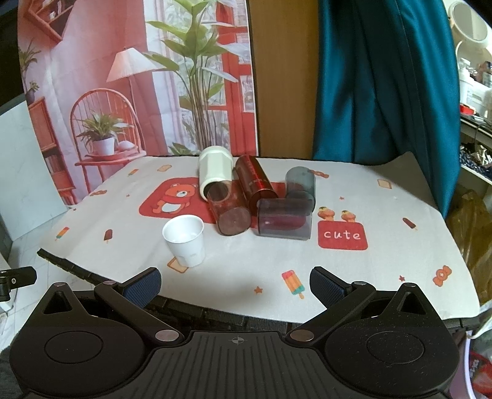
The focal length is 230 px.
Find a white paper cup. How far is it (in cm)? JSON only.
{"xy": [185, 243], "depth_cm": 30.5}
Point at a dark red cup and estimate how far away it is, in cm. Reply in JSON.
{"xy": [255, 184], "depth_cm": 43.5}
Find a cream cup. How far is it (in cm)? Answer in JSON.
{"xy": [215, 170], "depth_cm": 46.2}
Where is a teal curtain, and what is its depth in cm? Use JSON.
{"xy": [384, 76], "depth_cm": 36.3}
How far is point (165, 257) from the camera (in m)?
0.369
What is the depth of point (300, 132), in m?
0.663
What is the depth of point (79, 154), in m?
0.932
